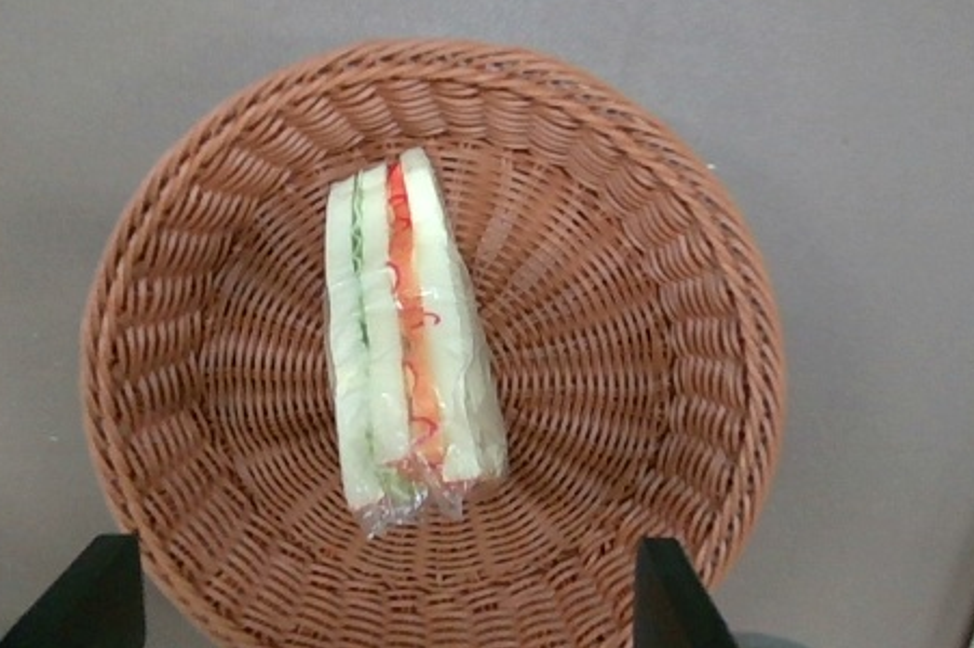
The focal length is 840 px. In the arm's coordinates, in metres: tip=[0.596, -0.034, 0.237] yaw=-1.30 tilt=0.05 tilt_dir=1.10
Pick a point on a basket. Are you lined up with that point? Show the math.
Basket: pixel (625, 402)
Going straight down, the gripper lands at: (431, 387)
Offset right in the image ≈ 0.084 m
Offset up in the image ≈ -0.035 m
Image right, in the arm's axes = (cos(yaw), sin(yaw)) = (cos(-1.30), sin(-1.30)) = (0.267, -0.964)
Image up, in the arm's axes = (-sin(yaw), cos(yaw)) = (0.964, 0.267)
Move = offset right · image right + offset up · image up = 0.084 · (0.267, -0.964) + (-0.035) · (0.964, 0.267) = (-0.011, -0.090) m
New position = tip + move = (0.596, -0.034) + (-0.011, -0.090) = (0.585, -0.124) m
Length of the move = √((-0.011)² + (-0.090)²) = 0.091 m
Lined up (within 0.02 m)? 0.091 ≥ 0.02, so no
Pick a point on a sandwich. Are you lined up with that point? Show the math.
Sandwich: pixel (404, 346)
Going straight down, the gripper lands at: (431, 387)
Offset right in the image ≈ -0.009 m
Offset up in the image ≈ 0.012 m
Image right, in the arm's axes = (cos(yaw), sin(yaw)) = (cos(-1.30), sin(-1.30)) = (0.267, -0.964)
Image up, in the arm's axes = (-sin(yaw), cos(yaw)) = (0.964, 0.267)
Move = offset right · image right + offset up · image up = -0.009 · (0.267, -0.964) + 0.012 · (0.964, 0.267) = (0.009, 0.012) m
New position = tip + move = (0.596, -0.034) + (0.009, 0.012) = (0.605, -0.022) m
Length of the move = √(0.009² + 0.012²) = 0.015 m
Lined up (within 0.02 m)? 0.015 < 0.02, so yes
